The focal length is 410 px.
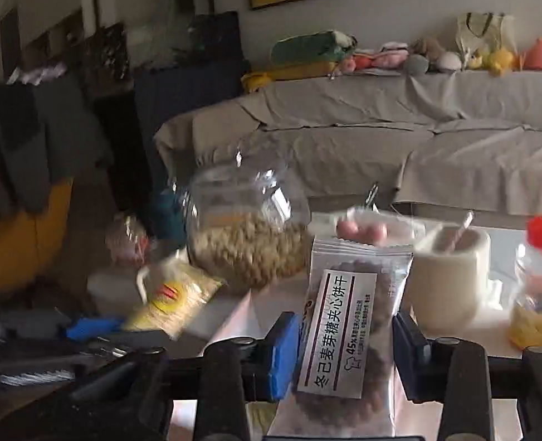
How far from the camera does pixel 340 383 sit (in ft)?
0.406

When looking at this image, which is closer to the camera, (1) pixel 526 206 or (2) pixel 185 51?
(1) pixel 526 206

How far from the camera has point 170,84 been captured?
216.2 cm

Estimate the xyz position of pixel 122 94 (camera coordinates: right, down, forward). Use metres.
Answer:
(-0.807, -0.655, 2.039)

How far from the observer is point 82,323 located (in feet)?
0.827

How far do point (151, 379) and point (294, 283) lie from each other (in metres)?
0.551

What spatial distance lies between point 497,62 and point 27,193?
2054mm

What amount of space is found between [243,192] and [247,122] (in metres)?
1.599

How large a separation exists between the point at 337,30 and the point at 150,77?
1105 mm

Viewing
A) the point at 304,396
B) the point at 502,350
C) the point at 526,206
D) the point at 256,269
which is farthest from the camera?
the point at 526,206

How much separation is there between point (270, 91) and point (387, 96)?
73.4cm

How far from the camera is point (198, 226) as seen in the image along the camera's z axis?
869 millimetres

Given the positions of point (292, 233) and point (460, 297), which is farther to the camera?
point (292, 233)

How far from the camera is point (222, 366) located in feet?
0.277

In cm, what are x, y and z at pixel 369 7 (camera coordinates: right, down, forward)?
(51.4, -121.5, 209.1)

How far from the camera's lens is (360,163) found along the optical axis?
162.8 cm

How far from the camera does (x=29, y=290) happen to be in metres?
1.749

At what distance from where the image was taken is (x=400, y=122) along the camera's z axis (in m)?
2.004

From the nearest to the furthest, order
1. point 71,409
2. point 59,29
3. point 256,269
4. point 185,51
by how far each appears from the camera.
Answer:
point 71,409 < point 256,269 < point 185,51 < point 59,29

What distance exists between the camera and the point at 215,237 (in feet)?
2.761

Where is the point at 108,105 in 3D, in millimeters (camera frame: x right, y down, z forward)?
(-922, -628, 2127)

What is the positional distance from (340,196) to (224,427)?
1700mm
